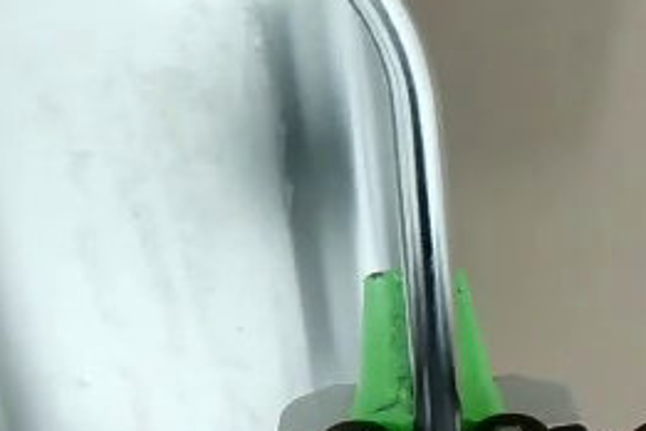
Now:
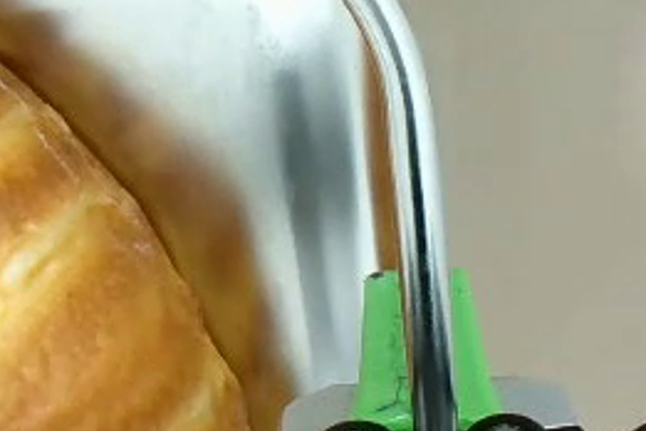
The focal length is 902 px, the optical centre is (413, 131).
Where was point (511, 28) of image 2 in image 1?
out of view
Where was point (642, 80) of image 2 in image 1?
out of view
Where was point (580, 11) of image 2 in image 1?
out of view
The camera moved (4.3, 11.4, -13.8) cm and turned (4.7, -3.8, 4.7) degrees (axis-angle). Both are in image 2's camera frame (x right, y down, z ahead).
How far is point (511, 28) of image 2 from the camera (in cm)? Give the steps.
Same point in image 1: out of view, so can't triangulate
Depth ≈ 31.1 cm
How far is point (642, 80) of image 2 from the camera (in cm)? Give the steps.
Same point in image 1: out of view, so can't triangulate
Depth ≈ 31.6 cm
